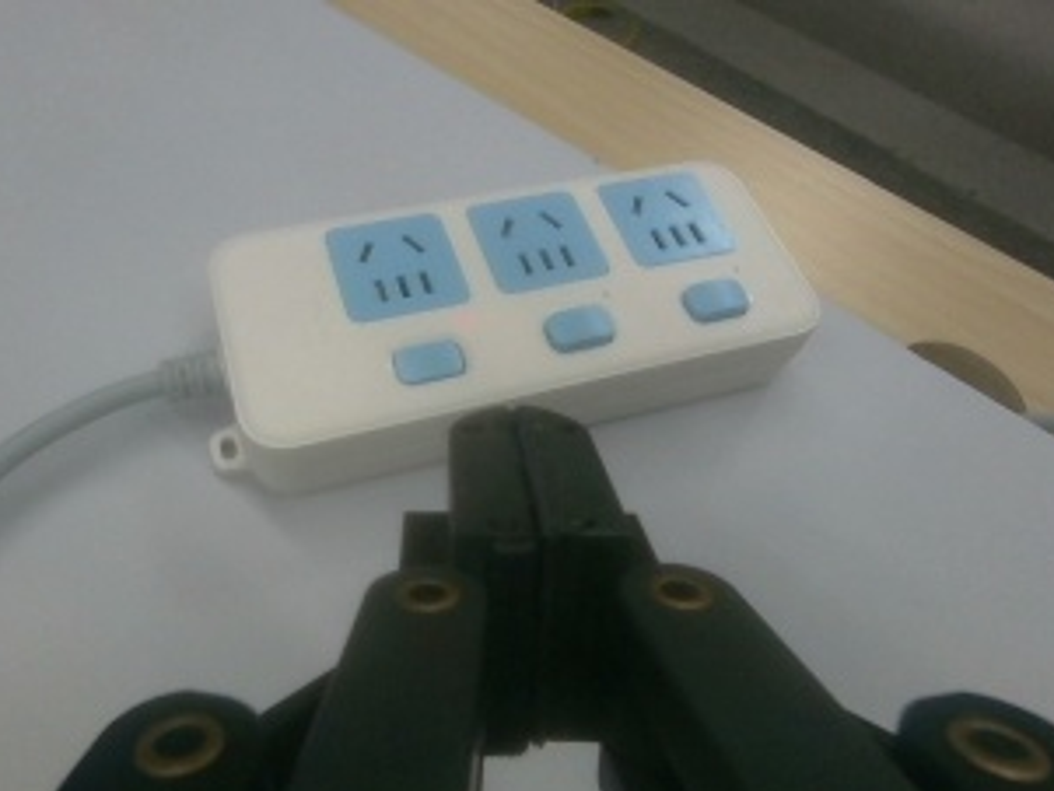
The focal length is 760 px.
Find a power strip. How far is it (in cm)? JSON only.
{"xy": [509, 316], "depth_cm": 20.7}
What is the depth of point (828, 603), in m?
0.206
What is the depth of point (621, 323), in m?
0.209
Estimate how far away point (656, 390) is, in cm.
21.6
